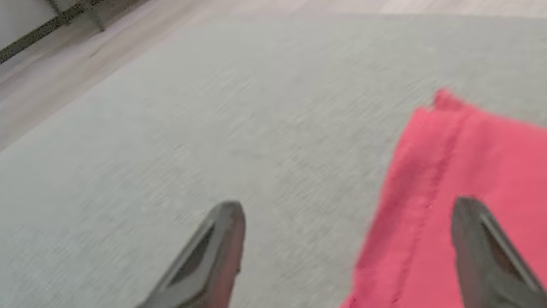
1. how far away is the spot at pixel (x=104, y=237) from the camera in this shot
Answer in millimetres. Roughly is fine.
283 mm or so.
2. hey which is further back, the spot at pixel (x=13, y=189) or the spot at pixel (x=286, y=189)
I'd go with the spot at pixel (x=13, y=189).
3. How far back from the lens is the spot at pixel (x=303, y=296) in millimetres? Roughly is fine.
That's 196 mm.
